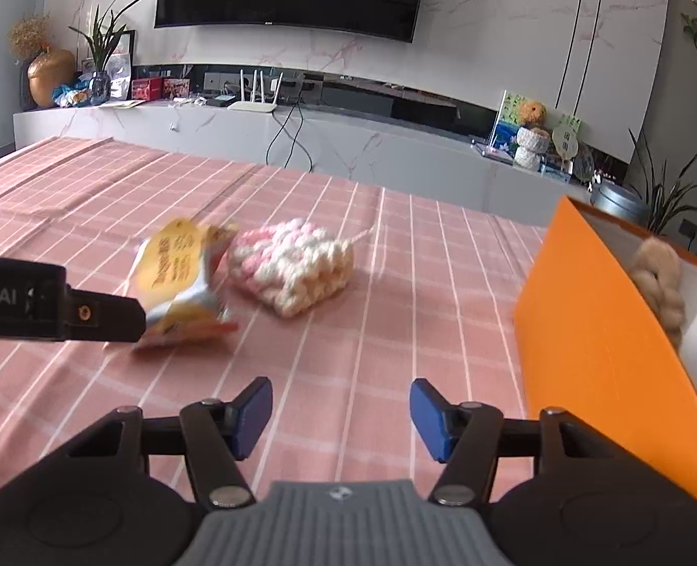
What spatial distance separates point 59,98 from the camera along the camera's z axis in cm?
148.6

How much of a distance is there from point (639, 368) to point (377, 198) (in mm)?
402

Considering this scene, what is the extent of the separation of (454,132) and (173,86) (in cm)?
140.3

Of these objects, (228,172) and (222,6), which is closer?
(228,172)

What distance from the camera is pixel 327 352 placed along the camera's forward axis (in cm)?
24.6

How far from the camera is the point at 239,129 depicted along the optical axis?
1.450m

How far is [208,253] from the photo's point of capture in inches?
9.89

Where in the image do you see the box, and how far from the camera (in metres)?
[600, 359], 0.157 metres

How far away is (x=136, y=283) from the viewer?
0.734 ft

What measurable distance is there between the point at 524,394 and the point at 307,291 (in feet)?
0.554

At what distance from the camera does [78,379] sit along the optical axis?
0.605 ft

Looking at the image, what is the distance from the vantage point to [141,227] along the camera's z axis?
342 mm

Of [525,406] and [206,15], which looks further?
[206,15]

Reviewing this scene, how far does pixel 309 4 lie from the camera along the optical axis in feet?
4.153

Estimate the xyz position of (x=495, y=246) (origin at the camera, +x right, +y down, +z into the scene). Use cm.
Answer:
(17.5, -4.4, 43.0)

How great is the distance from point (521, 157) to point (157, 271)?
157.2 centimetres

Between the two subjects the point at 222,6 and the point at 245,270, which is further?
the point at 222,6

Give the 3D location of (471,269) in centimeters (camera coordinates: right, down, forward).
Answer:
(12.3, -1.4, 37.0)
